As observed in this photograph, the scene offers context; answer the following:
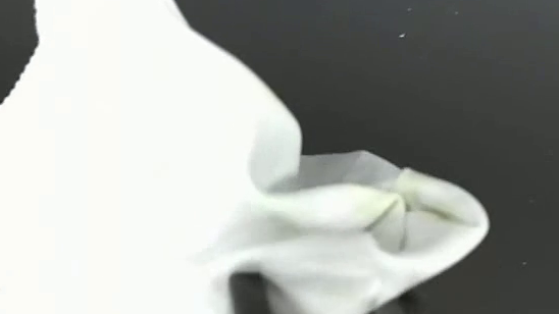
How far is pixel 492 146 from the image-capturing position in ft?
1.441

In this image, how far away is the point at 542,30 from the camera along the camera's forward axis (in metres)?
0.420

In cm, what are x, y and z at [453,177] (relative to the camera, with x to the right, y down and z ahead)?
(9.8, 1.3, 44.3)

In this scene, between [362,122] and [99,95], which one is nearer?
[99,95]

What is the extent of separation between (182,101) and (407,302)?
0.220ft

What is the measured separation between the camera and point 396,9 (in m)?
0.408

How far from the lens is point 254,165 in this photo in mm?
171

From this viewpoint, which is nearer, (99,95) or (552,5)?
(99,95)

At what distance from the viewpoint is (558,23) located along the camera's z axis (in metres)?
0.420

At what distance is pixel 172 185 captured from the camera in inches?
6.92

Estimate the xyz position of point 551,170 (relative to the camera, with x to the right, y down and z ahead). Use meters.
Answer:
(0.152, 0.009, 0.448)

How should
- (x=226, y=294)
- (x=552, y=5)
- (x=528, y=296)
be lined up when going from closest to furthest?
(x=226, y=294), (x=552, y=5), (x=528, y=296)

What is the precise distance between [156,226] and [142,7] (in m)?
0.051

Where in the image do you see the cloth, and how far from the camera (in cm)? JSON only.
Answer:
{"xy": [124, 145], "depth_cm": 17.9}

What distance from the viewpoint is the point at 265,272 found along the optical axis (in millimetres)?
167

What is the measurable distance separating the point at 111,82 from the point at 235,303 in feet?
0.205

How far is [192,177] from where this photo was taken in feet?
0.570
